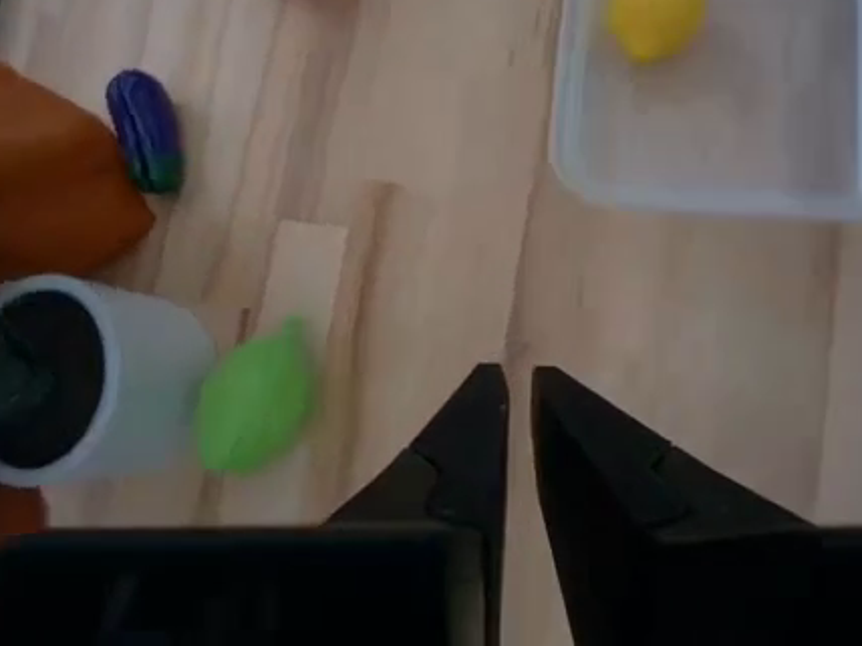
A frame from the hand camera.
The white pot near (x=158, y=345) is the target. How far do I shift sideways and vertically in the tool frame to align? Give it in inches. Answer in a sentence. Aligning the claw with the white pot near (x=158, y=345) in the tool frame takes 6.1 inches to the left and 3.0 inches down.
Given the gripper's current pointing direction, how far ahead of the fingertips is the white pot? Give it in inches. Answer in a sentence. The approach depth from the fingertips to the white pot is about 7.4 inches.
